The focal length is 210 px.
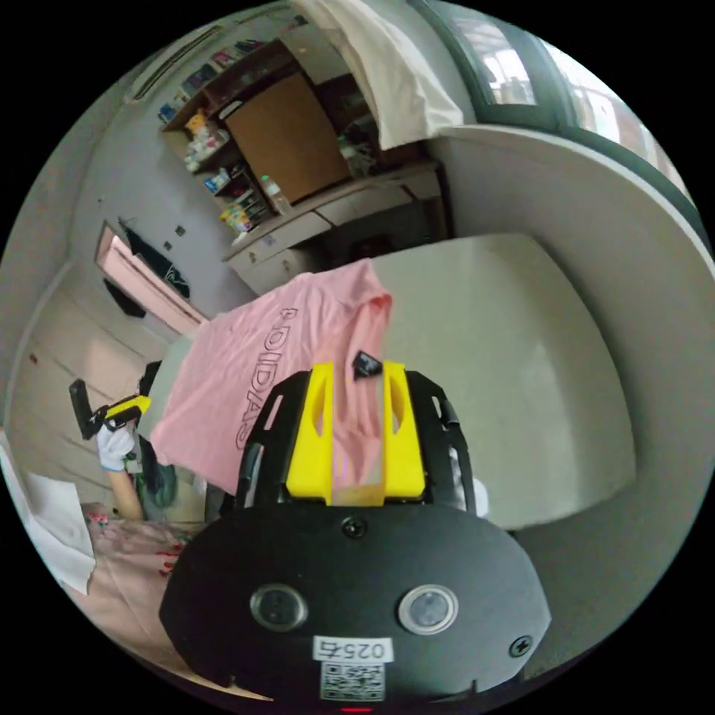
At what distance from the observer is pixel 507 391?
0.222 metres

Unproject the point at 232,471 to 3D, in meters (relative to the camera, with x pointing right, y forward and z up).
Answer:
(-0.232, 0.308, -0.190)

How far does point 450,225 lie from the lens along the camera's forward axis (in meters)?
0.963

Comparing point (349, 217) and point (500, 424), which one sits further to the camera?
point (349, 217)

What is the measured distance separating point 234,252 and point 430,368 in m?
1.421

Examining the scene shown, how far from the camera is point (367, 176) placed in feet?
2.718

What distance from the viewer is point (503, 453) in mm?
192

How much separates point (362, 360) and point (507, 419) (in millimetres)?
201

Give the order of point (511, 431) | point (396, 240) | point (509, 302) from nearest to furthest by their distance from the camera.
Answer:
point (511, 431), point (509, 302), point (396, 240)

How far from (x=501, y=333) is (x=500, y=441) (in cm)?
15.1

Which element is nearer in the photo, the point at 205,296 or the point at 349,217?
the point at 349,217

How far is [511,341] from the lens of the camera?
24.8cm

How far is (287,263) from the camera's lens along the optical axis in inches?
47.43

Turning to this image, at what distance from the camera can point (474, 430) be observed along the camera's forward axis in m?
0.219

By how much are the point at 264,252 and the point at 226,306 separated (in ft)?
4.628

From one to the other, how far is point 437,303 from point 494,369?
0.475 ft

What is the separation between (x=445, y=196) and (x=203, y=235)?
1966mm

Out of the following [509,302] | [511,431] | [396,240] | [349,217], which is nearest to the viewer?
[511,431]

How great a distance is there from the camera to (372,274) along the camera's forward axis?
1.302 feet

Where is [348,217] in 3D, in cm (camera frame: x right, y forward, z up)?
(-6.9, 95.5, 78.2)

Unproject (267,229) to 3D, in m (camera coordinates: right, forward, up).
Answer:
(-0.546, 1.005, 0.795)

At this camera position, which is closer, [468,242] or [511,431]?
[511,431]

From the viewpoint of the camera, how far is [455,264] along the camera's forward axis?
0.354m
